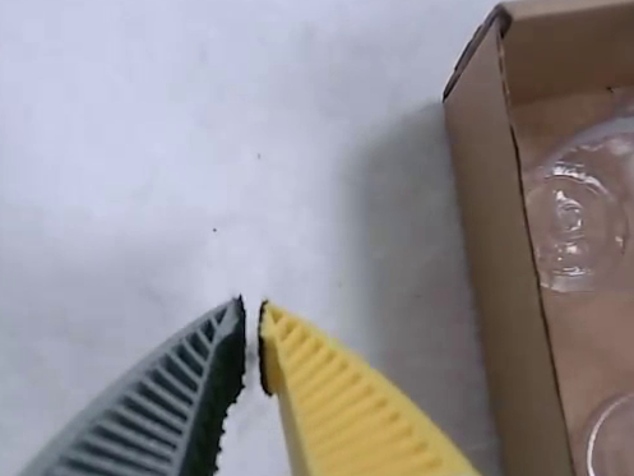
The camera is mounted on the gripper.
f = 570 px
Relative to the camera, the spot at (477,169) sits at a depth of 15 cm.
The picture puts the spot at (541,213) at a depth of 17 cm.
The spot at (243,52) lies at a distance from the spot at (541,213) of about 10 cm.
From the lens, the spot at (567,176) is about 17 cm away.
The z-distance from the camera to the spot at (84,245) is 16 cm.
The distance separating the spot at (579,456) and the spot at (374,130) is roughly 11 cm.
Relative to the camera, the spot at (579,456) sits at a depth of 16 cm.
